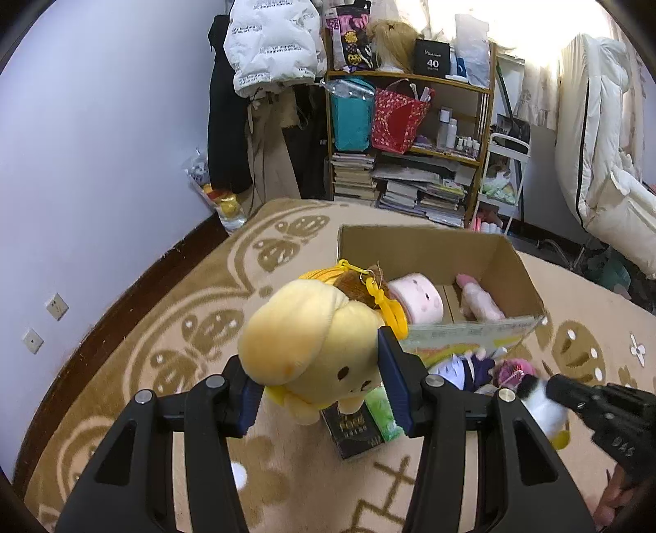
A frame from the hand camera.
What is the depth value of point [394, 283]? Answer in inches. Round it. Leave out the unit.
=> 13
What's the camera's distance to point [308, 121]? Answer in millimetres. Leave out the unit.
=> 1085
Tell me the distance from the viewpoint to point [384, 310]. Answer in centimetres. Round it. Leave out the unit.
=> 12
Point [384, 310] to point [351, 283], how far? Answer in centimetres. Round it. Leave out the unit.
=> 2
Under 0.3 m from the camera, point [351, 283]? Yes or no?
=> yes
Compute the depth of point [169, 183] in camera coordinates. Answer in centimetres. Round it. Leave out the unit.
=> 96
